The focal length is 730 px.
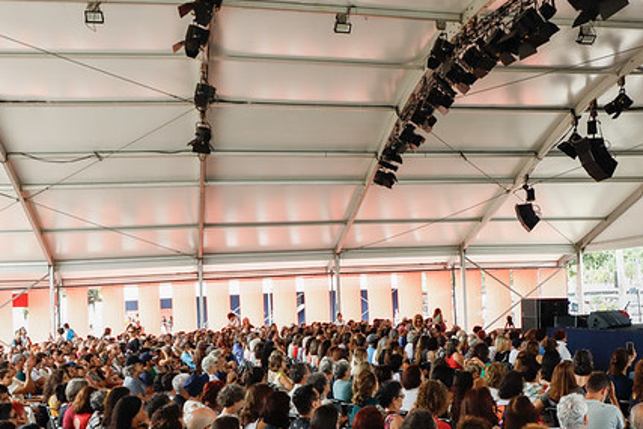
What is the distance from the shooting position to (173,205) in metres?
16.9

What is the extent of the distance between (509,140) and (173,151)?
687 cm

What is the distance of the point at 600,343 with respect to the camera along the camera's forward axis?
12.4 meters

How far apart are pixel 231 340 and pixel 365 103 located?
5474mm

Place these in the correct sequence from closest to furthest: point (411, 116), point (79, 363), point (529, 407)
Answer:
point (529, 407)
point (79, 363)
point (411, 116)

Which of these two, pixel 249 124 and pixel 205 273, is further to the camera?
pixel 205 273

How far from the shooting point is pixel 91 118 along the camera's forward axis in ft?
45.1

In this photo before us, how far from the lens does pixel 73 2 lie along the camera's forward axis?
32.6ft

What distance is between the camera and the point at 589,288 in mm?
20654

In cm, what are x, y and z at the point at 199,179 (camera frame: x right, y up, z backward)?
(-249, 68, -1570)

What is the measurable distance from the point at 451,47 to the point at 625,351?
519 cm

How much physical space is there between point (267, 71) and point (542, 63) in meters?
4.63

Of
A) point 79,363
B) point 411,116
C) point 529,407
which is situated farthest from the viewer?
point 411,116

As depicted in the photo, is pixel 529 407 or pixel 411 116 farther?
pixel 411 116

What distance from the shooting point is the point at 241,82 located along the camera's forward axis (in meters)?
12.9

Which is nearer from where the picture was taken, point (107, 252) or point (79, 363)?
point (79, 363)

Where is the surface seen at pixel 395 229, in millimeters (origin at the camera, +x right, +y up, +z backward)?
(1931, -400, -18972)

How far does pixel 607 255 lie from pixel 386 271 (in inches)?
257

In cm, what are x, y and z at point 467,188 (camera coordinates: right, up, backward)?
(345, 60, -1715)

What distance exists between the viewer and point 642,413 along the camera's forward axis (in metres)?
3.47

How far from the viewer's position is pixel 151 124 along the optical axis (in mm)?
14085

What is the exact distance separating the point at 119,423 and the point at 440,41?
7.49 meters

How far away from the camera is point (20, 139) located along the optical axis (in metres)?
14.3
